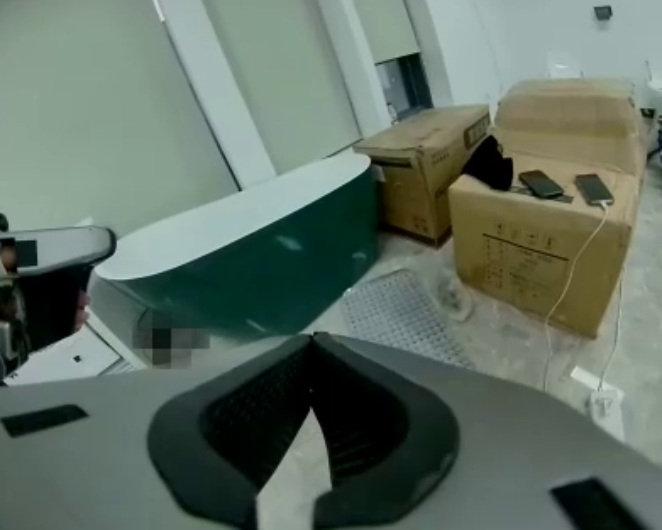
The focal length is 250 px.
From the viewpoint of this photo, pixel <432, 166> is 101 centimetres away.
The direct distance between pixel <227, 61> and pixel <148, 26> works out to 53 centimetres.
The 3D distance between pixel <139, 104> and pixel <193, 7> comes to 61 centimetres.
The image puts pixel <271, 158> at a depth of 144 centimetres.
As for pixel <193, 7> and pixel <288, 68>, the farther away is pixel <288, 68>.
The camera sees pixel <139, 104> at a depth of 100 centimetres.
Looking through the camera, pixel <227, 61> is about 108 centimetres away.
